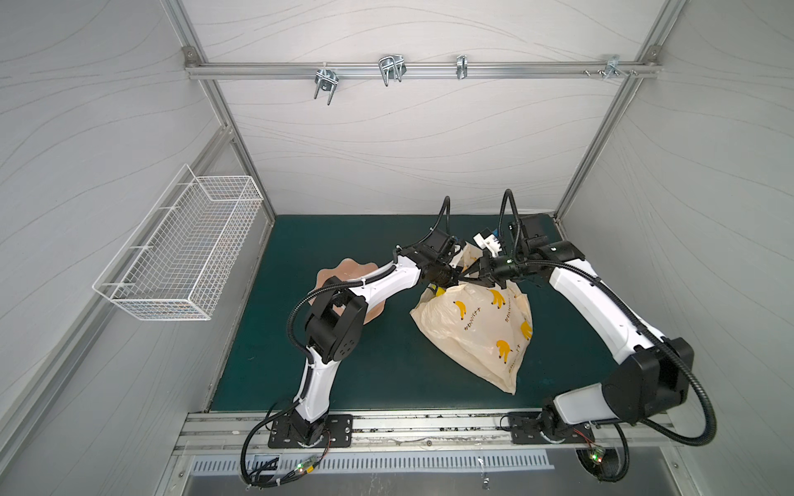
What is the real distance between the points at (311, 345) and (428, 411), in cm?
40.2
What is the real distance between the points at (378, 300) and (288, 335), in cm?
16.9
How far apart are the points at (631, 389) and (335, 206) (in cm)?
107.5
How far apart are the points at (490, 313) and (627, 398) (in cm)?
35.3
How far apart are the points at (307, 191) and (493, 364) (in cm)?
90.1
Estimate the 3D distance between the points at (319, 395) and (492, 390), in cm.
46.8
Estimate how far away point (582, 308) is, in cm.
52.2
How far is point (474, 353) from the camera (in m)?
0.744
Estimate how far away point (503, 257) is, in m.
0.698
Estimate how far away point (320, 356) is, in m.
0.553
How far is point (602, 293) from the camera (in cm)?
50.4
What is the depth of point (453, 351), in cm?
79.2
